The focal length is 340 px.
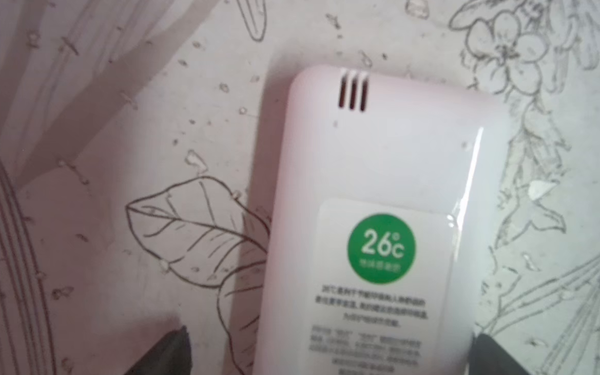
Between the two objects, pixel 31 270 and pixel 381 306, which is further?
pixel 31 270

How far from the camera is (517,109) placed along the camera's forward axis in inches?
3.51

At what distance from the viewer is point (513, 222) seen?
95mm

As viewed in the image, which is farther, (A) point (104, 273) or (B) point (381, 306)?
(A) point (104, 273)

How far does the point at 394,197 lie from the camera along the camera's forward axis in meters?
0.078

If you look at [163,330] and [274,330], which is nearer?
[274,330]

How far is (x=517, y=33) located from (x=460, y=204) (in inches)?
1.89

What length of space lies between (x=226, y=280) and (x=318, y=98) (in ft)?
0.186

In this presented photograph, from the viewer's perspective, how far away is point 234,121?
95mm

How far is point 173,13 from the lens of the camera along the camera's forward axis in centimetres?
9.1

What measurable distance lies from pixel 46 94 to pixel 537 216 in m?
0.139

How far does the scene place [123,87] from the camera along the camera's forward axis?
0.095m

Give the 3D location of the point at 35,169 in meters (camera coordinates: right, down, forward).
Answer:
(-0.072, -0.005, 0.101)

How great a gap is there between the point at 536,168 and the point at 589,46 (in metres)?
0.033

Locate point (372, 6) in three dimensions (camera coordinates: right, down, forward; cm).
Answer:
(1.9, -4.5, 8.7)

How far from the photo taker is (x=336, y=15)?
8.8 cm

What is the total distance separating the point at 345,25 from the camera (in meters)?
0.088

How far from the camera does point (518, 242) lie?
0.096 metres

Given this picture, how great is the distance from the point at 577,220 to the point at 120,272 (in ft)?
0.429

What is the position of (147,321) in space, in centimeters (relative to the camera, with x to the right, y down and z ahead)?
(-4.3, 3.6, 10.7)
